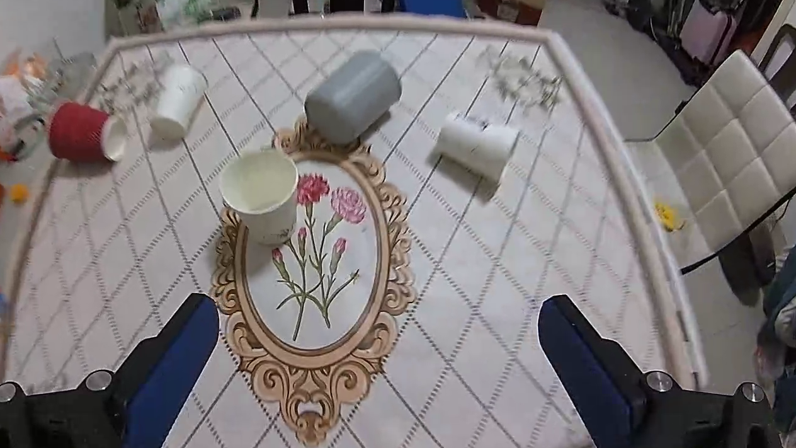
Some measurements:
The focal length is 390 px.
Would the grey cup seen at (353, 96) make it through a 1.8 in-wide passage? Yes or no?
no

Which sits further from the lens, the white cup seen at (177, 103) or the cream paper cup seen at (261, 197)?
white cup

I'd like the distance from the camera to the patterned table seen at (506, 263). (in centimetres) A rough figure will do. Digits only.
41

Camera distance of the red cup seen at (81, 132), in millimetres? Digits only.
404

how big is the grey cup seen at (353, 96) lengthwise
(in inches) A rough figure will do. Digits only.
5

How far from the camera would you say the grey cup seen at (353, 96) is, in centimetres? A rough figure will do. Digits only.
44

